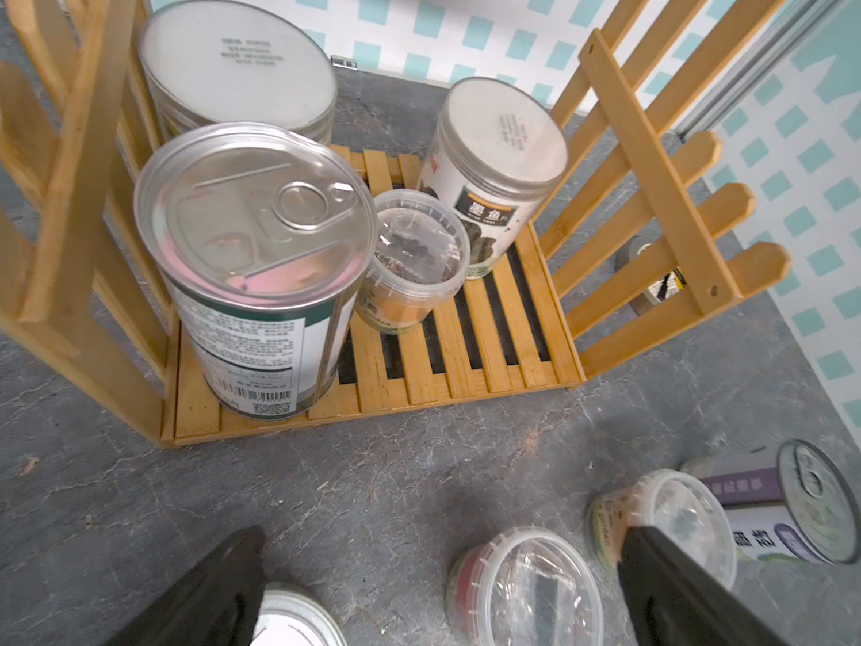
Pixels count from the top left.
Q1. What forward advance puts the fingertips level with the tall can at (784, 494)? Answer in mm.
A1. 117 millimeters

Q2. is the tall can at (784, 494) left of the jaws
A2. No

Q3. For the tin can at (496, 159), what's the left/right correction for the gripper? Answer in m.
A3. 0.03 meters right

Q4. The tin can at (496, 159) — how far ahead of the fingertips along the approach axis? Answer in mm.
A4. 178 millimeters

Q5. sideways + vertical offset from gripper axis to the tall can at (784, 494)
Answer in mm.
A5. 225 millimeters right / 113 millimeters down

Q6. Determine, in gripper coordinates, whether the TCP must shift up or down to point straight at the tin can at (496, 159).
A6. Up

